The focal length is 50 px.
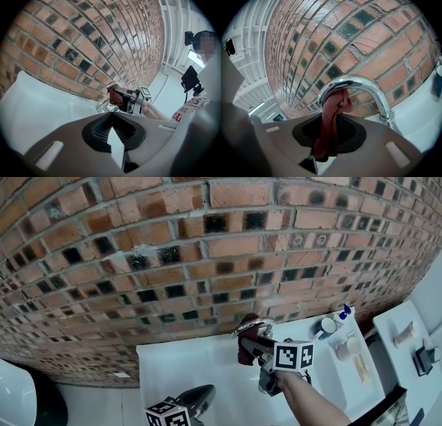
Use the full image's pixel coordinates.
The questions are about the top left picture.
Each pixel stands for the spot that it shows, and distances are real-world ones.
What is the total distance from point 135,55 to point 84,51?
0.367m

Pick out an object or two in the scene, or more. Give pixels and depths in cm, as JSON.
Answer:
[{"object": "faucet", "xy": [111, 85], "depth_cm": 25.5}, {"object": "cloth", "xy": [116, 98], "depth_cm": 22.1}]

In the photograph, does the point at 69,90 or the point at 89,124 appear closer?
the point at 89,124

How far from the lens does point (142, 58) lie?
1.410ft

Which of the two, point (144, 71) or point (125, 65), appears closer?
point (125, 65)

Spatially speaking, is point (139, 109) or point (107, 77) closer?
point (139, 109)

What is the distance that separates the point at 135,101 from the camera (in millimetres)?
218

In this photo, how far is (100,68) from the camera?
26.8cm

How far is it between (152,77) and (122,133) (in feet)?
4.753

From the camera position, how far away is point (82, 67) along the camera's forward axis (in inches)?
8.37

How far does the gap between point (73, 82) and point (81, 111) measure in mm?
171

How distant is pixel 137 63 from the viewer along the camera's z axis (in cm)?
42.6

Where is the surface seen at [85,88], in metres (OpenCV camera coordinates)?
(-0.146, 0.004, 0.284)

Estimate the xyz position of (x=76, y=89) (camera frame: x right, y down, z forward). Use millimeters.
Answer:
(-186, 10, 254)

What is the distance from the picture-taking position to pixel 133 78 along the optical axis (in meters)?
0.532

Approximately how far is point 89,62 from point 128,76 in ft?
1.160

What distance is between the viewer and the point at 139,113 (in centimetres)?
18.6

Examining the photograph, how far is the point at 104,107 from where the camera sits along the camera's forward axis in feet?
1.200
